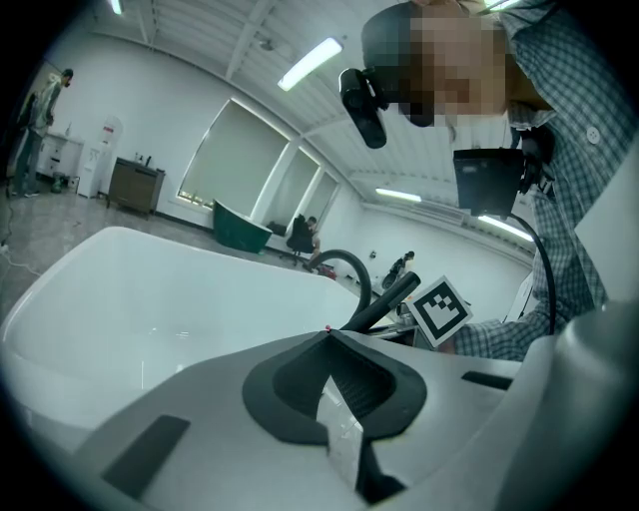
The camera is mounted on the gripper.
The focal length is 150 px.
Q1. Give a pixel on a black hose, and its distance along the optical axis in meters.
A1. (364, 283), 0.33 m

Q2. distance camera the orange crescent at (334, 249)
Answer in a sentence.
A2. I don't see any orange crescent in this image.

Q3. How far off is the surface at (264, 180) from whoever took this picture? Answer in a sentence.
A3. From the viewpoint of this photo, the surface at (264, 180) is 3.13 m away.

